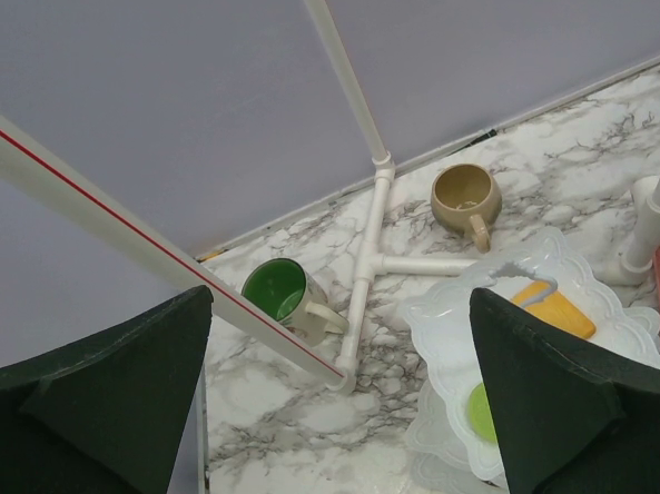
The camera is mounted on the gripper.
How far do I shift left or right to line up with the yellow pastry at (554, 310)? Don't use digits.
fifteen centimetres to the right
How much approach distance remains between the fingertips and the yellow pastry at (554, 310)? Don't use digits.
nine centimetres
